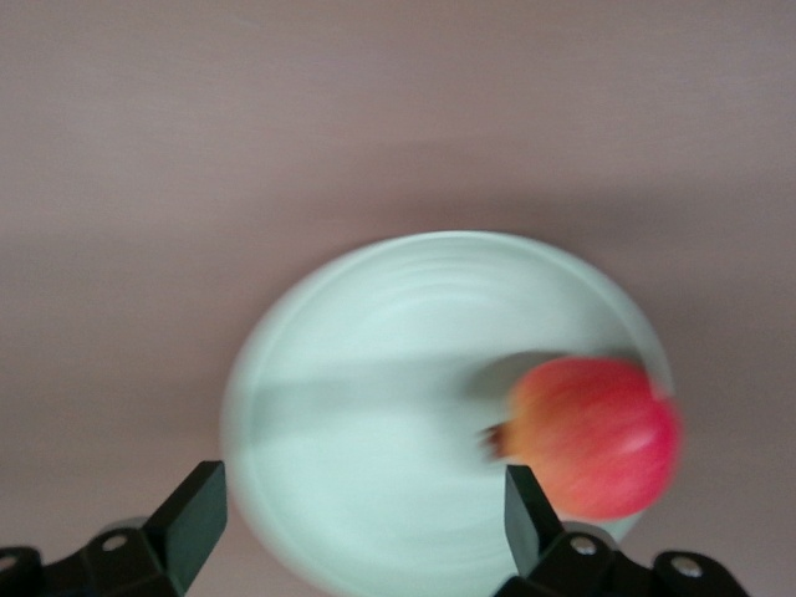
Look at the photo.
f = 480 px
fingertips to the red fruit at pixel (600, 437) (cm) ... 10
